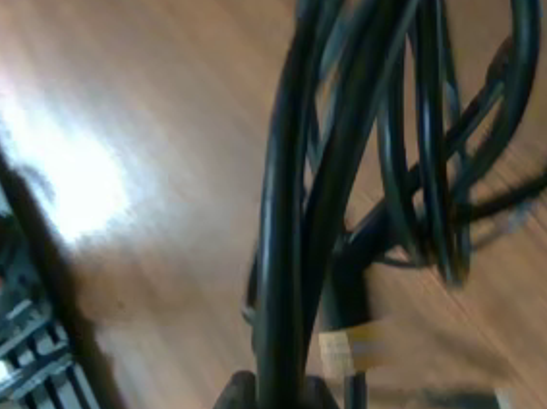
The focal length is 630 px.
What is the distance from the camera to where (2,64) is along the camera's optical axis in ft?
2.264

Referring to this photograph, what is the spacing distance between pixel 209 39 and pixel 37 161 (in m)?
0.207

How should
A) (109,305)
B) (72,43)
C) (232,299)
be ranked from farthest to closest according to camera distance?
(72,43), (109,305), (232,299)

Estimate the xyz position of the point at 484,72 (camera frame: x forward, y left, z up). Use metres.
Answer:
(0.484, -0.165, 0.104)

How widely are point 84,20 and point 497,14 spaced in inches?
16.69

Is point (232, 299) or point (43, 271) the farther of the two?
point (43, 271)

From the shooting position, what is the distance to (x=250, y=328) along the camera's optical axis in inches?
18.97

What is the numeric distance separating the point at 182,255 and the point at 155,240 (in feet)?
0.104

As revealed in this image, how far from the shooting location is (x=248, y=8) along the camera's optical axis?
593 millimetres

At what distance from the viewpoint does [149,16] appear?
63.6 centimetres

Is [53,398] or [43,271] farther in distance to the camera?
[43,271]

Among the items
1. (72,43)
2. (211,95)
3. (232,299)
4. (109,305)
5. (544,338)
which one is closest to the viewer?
(544,338)

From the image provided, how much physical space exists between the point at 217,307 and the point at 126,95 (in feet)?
0.788

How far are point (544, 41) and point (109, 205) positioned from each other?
39.0cm

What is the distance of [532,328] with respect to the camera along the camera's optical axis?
409mm

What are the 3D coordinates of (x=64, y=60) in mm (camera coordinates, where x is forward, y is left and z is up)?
(656, 219, 152)

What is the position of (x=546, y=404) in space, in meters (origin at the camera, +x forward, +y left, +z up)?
(0.391, -0.170, -0.125)

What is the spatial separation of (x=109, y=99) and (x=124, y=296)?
0.664 feet

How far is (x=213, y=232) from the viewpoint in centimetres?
52.0

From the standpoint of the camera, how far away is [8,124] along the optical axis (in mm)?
653

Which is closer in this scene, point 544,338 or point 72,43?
point 544,338

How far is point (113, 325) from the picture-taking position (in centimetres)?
52.3

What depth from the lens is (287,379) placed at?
0.280ft
